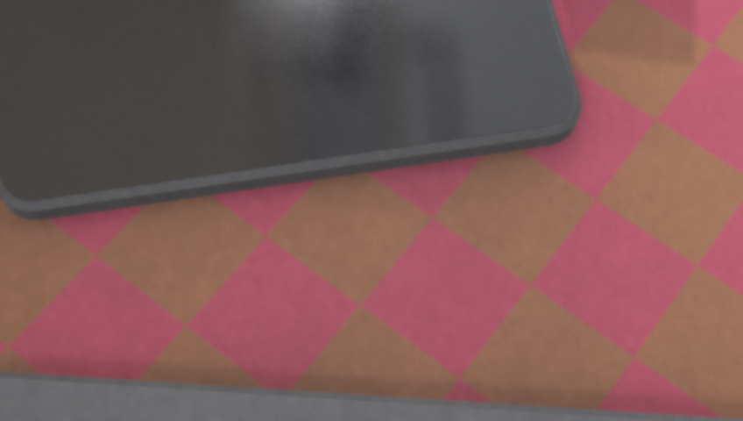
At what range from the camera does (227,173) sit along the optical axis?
0.26 meters

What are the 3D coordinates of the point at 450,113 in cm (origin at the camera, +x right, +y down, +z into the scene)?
(1.9, -2.4, 26.4)

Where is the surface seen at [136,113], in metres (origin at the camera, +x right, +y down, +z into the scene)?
(-0.057, -0.024, 0.263)

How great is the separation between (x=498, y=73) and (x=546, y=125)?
1.8cm

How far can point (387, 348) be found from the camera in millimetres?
247

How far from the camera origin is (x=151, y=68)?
0.882 feet

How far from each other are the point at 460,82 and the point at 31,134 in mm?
105

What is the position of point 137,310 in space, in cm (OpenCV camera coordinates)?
(-5.4, 2.3, 25.0)

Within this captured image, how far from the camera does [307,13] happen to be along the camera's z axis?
276 millimetres

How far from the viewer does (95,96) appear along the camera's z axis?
265 millimetres

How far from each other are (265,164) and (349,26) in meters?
0.04

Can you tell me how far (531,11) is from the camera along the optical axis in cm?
27.7

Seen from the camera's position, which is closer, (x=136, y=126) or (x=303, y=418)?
(x=303, y=418)

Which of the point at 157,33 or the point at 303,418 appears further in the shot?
the point at 157,33

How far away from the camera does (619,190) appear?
0.869 ft

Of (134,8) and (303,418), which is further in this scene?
(134,8)

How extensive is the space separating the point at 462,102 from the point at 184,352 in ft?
0.29

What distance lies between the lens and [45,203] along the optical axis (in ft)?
0.83

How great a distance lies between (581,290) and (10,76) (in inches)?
5.83

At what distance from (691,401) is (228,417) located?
0.10 metres

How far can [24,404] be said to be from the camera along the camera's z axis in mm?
228
